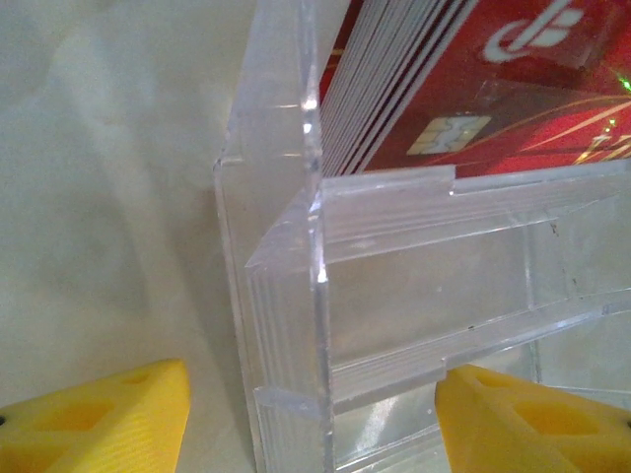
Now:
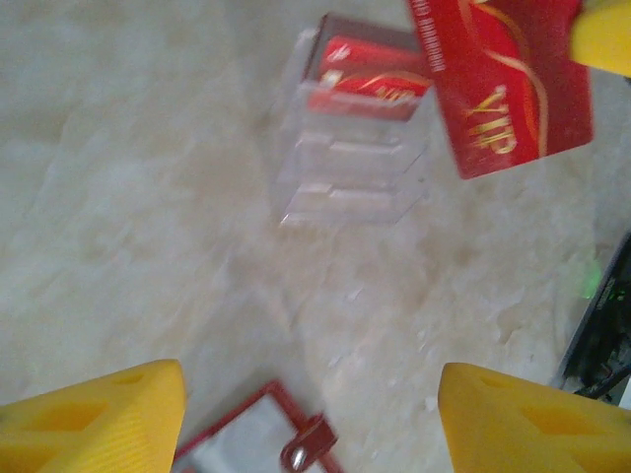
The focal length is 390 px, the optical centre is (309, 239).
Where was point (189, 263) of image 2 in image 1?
out of view
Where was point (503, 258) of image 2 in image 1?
out of view
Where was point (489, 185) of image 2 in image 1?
out of view
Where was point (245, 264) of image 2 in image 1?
out of view
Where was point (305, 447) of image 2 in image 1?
out of view
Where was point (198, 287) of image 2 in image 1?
out of view
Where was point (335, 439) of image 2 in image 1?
out of view
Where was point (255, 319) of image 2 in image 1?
out of view
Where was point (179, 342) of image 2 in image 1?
out of view
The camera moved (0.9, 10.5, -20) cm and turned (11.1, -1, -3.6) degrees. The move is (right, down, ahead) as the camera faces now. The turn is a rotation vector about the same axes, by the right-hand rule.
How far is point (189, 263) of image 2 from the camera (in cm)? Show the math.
Match in image 1: out of view, so can't triangulate
Depth by eye ≈ 26.8 cm
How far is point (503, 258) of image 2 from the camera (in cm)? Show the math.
Match in image 1: out of view, so can't triangulate
Depth by eye ≈ 36.9 cm
